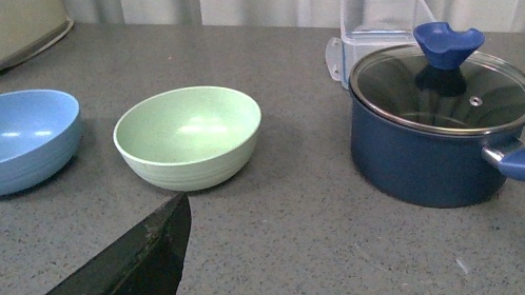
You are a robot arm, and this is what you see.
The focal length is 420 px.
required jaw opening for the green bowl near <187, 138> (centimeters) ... 12
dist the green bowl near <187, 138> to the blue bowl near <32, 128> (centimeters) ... 17
